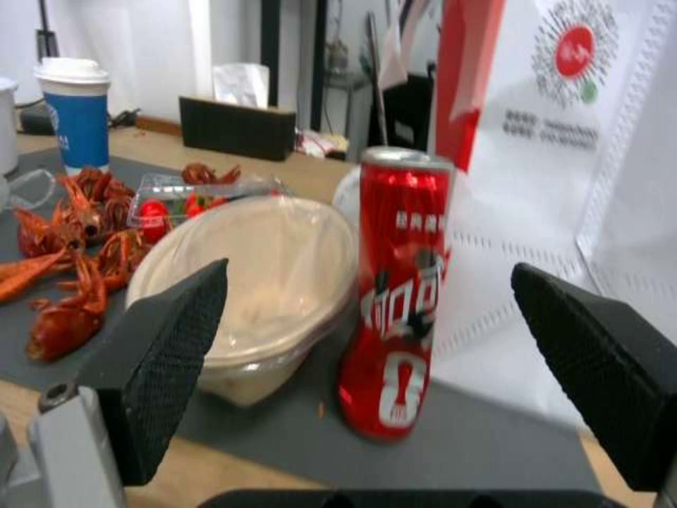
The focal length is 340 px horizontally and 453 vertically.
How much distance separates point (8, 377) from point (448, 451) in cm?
30.9

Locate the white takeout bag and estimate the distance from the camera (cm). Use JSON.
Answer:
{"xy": [565, 161], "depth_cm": 21.3}

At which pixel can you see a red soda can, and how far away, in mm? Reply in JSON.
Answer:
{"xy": [397, 293], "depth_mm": 194}

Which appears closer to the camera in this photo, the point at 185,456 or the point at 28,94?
the point at 185,456

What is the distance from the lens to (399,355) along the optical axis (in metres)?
0.208

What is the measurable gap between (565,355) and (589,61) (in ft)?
0.562

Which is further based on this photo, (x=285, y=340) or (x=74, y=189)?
(x=74, y=189)

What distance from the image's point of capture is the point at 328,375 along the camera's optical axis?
27.1cm

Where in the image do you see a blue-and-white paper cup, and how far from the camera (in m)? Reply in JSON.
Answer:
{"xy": [73, 113], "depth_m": 0.476}

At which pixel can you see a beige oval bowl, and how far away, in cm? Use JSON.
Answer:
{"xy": [260, 276], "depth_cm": 29.3}

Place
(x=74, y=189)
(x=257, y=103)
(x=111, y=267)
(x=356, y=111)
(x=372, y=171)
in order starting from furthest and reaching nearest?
(x=356, y=111)
(x=257, y=103)
(x=74, y=189)
(x=111, y=267)
(x=372, y=171)

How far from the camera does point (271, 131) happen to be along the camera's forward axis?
69.6 cm

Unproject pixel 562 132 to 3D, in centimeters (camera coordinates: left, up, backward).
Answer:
(-13.8, 5.8, -20.9)

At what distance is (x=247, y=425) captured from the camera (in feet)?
0.753

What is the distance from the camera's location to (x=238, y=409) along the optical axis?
0.782 ft

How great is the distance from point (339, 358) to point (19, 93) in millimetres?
1108

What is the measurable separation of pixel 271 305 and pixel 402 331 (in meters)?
0.119

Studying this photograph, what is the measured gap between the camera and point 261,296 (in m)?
0.283

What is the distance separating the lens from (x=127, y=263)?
32.7 centimetres

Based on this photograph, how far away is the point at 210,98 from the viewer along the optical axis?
2.385 ft

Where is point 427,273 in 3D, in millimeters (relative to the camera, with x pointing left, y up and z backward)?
(-49, -7, -191)
